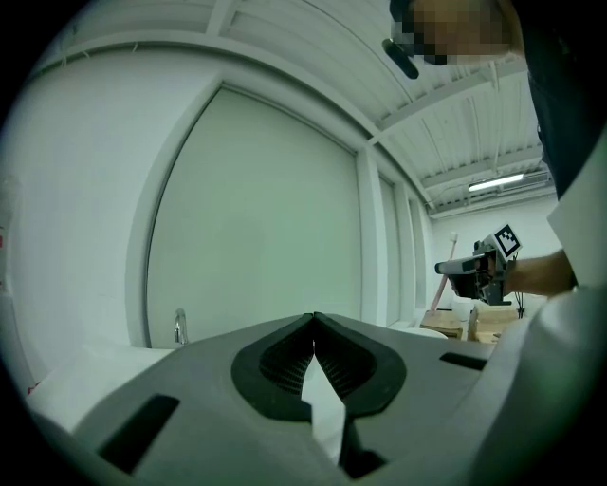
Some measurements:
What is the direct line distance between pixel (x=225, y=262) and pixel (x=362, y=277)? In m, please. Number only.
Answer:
1.170
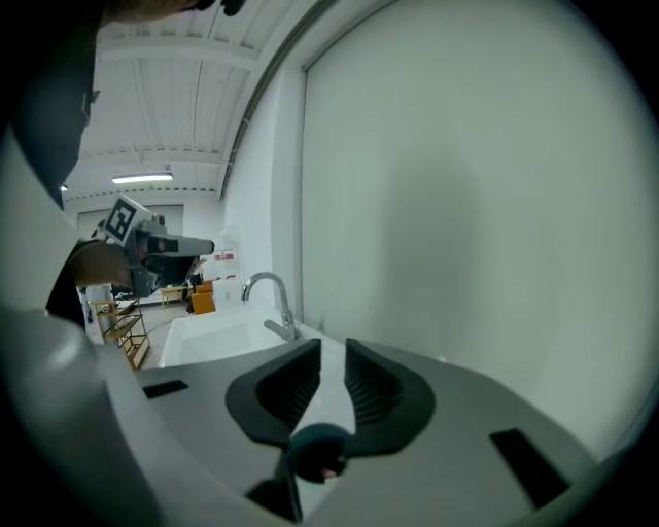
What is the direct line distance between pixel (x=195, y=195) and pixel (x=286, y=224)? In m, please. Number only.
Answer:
4.558
